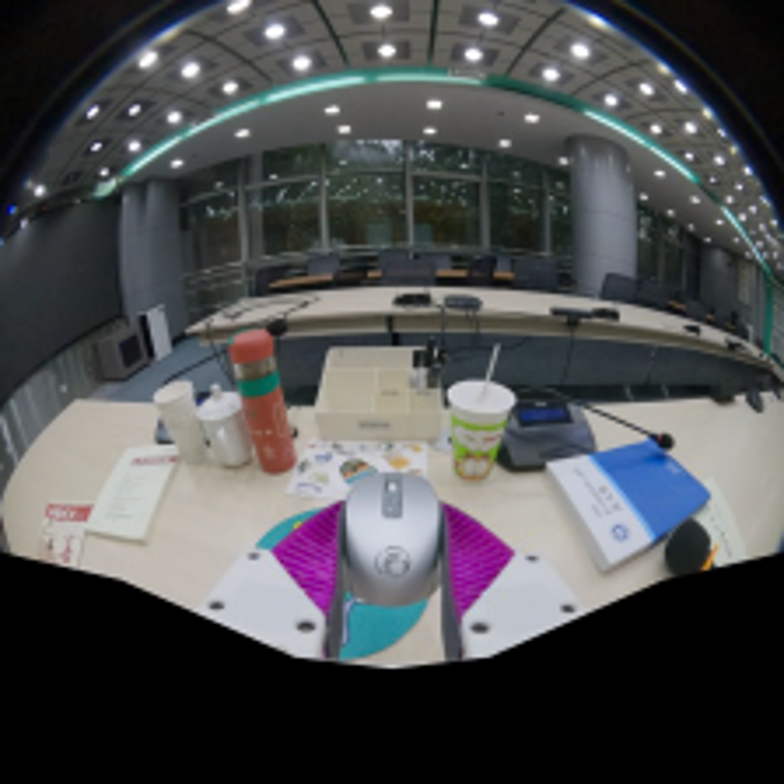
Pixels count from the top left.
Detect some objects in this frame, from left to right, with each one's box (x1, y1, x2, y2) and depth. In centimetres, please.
- white paper cup: [154, 382, 206, 466], 41.2 cm
- white ceramic mug: [196, 385, 252, 469], 41.7 cm
- red thermos bottle: [231, 329, 298, 472], 37.9 cm
- teal mouse pad: [256, 511, 427, 662], 23.8 cm
- sticker sheet: [287, 441, 427, 500], 47.0 cm
- beige desk organizer: [315, 346, 441, 441], 55.3 cm
- white paper cup: [448, 382, 514, 480], 36.7 cm
- black conference microphone: [550, 308, 620, 326], 143.6 cm

